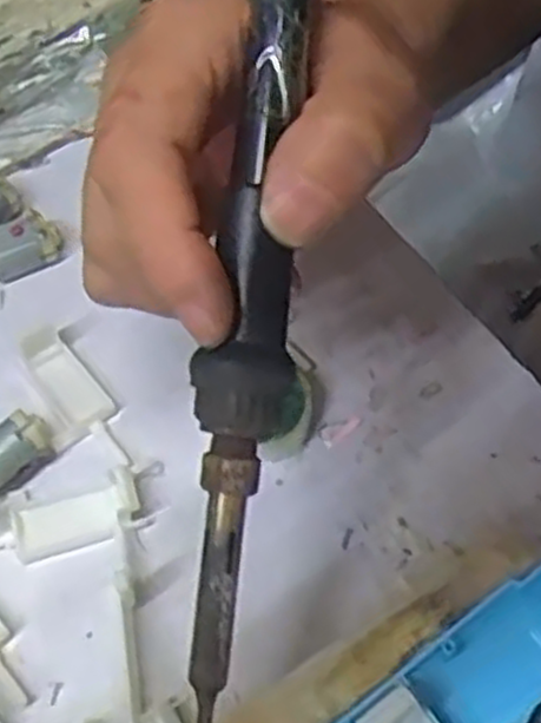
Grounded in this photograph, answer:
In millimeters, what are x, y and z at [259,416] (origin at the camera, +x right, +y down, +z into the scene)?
(-2, 12, 195)

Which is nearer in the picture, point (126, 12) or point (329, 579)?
point (329, 579)

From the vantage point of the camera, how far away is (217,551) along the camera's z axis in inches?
7.79

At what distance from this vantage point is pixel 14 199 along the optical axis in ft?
1.153

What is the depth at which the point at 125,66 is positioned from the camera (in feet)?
0.632

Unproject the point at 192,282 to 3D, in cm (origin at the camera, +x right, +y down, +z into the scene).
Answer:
(-1.6, -1.6, 18.6)

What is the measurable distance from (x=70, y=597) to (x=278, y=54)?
17.8 cm

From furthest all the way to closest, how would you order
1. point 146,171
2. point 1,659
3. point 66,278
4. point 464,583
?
point 66,278 > point 1,659 > point 464,583 > point 146,171

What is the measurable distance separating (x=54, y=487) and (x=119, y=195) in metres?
0.145

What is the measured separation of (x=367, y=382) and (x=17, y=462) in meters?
0.120

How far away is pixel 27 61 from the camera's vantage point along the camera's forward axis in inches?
15.30

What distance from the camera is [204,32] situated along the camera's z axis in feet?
0.655

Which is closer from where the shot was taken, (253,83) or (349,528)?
(253,83)

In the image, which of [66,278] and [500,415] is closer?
[500,415]

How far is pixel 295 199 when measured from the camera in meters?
0.189

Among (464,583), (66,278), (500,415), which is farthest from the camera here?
(66,278)

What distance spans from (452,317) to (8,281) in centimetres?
16.5

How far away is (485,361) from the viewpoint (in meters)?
0.322

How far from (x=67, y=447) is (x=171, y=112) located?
15.3 centimetres

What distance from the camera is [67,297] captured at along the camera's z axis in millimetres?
340

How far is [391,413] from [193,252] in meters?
0.144

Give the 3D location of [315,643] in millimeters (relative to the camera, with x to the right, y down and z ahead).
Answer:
(13, 83, 275)

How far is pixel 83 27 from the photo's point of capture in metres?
0.391
